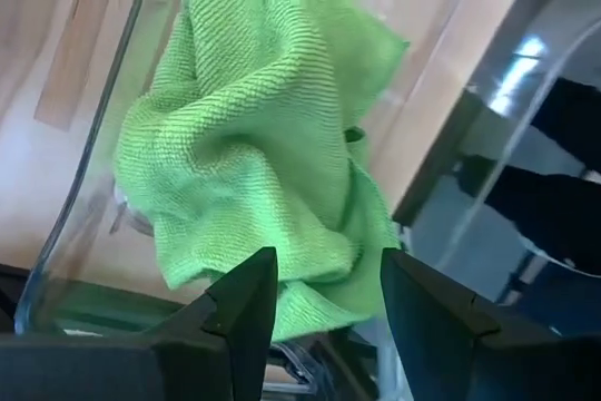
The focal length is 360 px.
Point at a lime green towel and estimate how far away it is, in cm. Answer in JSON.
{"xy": [259, 157], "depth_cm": 14.8}
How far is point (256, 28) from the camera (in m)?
0.146
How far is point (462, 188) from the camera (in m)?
0.290
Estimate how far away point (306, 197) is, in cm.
18.4
